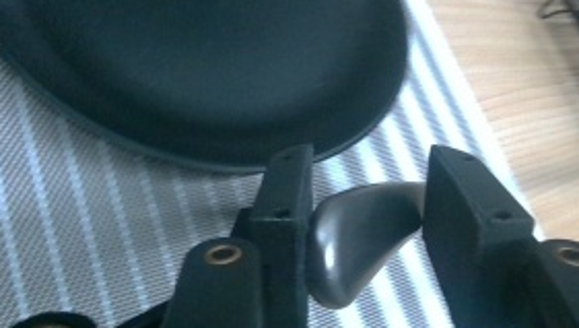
**Question:** depth from camera for pixel (233,188)
(in cm) Digits only.
**Answer:** 21.0

**Question:** From the camera, how far is pixel (174,31) in cm? Digits only.
**Answer:** 22.5

**Question:** Of the two, pixel (563,207) and pixel (394,306), which is closest to the camera?
**Answer:** pixel (394,306)

**Question:** Find the distance between pixel (145,48) and the camera. (in cm) Digits only.
**Answer:** 21.5

**Question:** Which sits closer to the camera, pixel (466,298) or pixel (474,133), in this frame?
**Answer:** pixel (466,298)

**Question:** If I drew a straight line from pixel (466,298) to pixel (474,133), how long would it be in cm? Digits only.
**Answer:** 22.2

**Question:** Estimate the distance that separates pixel (233,188) and pixel (174,31). (in cm) Digits only.
**Answer:** 8.3

